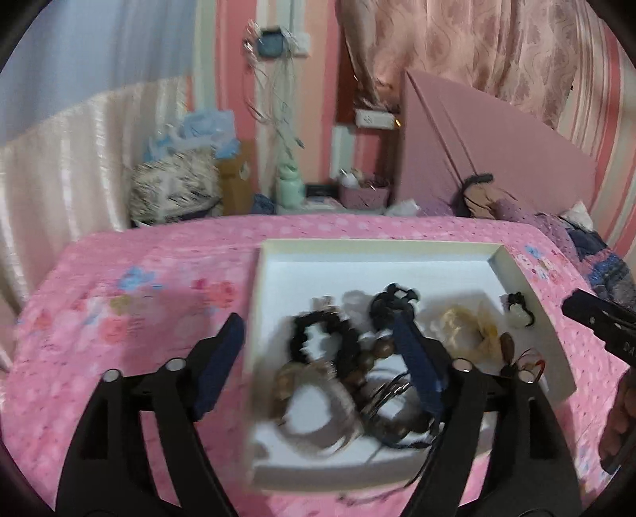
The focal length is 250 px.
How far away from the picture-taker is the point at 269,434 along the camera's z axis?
0.140 metres

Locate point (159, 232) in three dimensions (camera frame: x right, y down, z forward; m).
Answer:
(-0.231, -0.031, 0.306)

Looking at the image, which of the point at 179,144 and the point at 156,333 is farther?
the point at 179,144

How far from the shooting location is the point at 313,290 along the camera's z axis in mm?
250

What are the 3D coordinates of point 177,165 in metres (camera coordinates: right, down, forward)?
(-0.322, -0.203, 0.475)

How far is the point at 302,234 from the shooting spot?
31.5 cm

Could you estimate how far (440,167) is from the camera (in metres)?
0.831

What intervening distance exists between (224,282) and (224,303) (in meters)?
0.029

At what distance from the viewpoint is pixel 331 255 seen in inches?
10.84

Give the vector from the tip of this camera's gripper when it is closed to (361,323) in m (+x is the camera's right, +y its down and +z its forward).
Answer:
(0.042, 0.031, 0.092)

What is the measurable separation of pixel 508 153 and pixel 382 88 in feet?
2.200

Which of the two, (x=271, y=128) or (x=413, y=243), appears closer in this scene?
(x=413, y=243)

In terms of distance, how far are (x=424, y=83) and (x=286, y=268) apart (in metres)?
0.857

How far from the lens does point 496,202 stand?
2.537ft

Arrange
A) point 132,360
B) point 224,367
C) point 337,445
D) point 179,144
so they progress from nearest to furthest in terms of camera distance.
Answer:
1. point 224,367
2. point 337,445
3. point 132,360
4. point 179,144

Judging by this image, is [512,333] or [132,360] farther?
[512,333]

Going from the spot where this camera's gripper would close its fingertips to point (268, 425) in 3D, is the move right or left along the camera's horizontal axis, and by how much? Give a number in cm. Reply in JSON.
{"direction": "left", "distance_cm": 3.6}

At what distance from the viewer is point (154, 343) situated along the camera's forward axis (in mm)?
185

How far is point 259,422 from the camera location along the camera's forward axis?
146 mm

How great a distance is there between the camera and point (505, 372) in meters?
0.165

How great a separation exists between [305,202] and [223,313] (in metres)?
0.787

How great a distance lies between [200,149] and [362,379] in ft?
1.882

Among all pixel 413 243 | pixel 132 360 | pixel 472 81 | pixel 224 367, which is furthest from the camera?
pixel 472 81

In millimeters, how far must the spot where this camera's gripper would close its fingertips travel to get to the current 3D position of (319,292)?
118

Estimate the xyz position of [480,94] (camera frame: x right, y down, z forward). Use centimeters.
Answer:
(68.3, -66.3, 69.1)

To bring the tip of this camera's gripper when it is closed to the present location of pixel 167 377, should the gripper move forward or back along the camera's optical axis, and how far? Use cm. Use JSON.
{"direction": "back", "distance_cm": 6.9}

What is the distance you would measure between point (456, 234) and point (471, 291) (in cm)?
11.6
